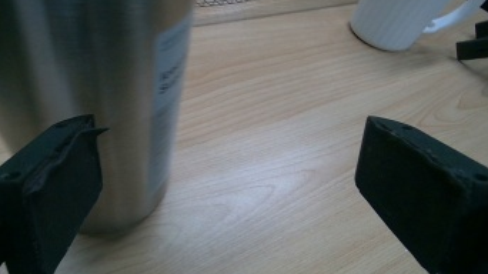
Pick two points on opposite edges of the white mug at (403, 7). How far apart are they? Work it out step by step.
Real size ~ 13.8 cm
Edge pixels: (357, 7), (478, 7)
Size in pixels = 478 - 357 = 121 px
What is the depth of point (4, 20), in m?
0.080
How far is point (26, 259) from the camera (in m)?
0.067
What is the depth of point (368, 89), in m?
0.323
